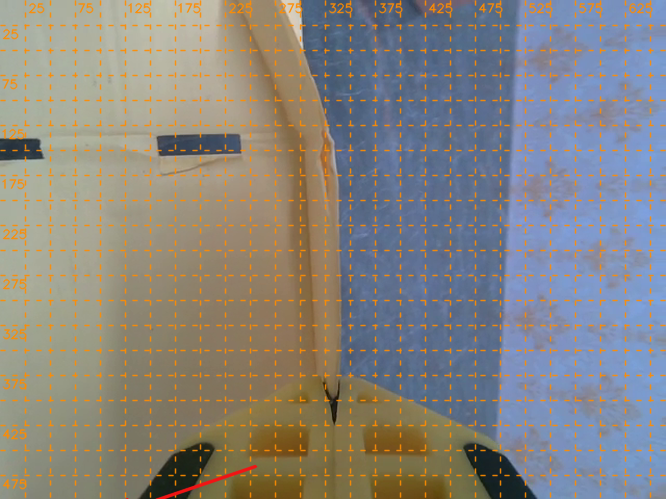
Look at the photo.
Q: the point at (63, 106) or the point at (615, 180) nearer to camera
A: the point at (63, 106)
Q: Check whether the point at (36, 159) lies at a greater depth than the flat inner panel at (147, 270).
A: no
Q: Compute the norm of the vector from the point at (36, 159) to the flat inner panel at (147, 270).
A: approximately 0.041 m
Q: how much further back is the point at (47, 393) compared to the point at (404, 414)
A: approximately 0.036 m
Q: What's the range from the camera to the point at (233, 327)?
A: approximately 0.137 m
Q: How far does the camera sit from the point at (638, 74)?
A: approximately 0.385 m
